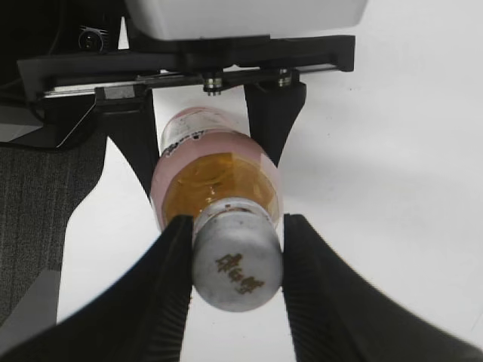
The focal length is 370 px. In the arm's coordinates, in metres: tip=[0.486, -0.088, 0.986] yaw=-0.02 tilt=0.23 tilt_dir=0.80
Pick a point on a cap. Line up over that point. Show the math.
Cap: at (236, 262)
Spot straight below the gripper: (239, 244)
Error right in the image ≈ -0.002 m
Error up in the image ≈ -0.002 m
Image right, in the arm's axes = (cos(yaw), sin(yaw)) = (cos(-0.02), sin(-0.02)) = (1.000, -0.020)
Image up, in the arm's axes = (-sin(yaw), cos(yaw)) = (0.020, 1.000)
Move = error right × image right + error up × image up = -0.002 × (1.000, -0.020) + (-0.002) × (0.020, 1.000) = (-0.002, -0.002) m
Target = tip + move = (0.486, -0.088) + (-0.002, -0.002) = (0.484, -0.090) m
Distance to move = √((-0.002)² + (-0.002)²) = 0.003 m
Lined up to begin with (within 0.02 m)? 0.003 < 0.02, so yes
